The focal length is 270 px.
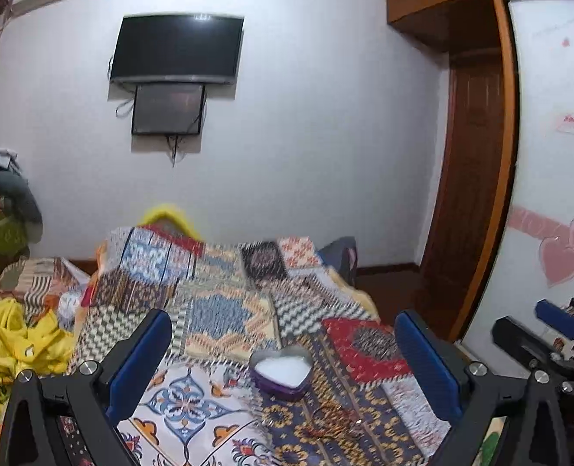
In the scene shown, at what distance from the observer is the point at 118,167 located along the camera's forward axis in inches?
50.43

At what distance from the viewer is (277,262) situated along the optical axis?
0.90m

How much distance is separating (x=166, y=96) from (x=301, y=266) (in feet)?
3.71

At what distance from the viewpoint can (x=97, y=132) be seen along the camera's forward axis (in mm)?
1167

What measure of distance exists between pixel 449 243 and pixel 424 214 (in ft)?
1.25

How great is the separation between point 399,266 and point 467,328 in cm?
114.3

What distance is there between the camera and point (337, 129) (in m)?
1.64

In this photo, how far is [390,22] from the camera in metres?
1.42

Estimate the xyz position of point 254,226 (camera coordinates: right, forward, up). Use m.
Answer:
(-0.206, 1.671, 0.040)

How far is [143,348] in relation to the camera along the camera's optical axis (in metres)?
0.08

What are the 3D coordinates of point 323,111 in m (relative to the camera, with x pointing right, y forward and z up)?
(0.233, 1.570, 0.777)

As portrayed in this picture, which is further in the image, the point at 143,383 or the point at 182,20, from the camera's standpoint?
the point at 182,20

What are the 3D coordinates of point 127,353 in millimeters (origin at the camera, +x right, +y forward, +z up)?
(-56, 75, -42)

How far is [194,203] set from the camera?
150.3cm

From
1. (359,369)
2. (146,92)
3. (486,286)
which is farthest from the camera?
(146,92)

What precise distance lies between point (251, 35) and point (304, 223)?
127.4 cm

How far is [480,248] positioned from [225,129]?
6.221ft

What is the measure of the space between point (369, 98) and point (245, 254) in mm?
1419

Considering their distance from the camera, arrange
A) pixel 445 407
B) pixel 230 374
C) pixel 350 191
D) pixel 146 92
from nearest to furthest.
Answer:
pixel 445 407, pixel 230 374, pixel 146 92, pixel 350 191

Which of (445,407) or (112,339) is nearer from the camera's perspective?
(445,407)

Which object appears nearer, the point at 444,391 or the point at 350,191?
the point at 444,391

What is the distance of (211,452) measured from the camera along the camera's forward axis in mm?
204

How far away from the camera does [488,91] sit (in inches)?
53.38
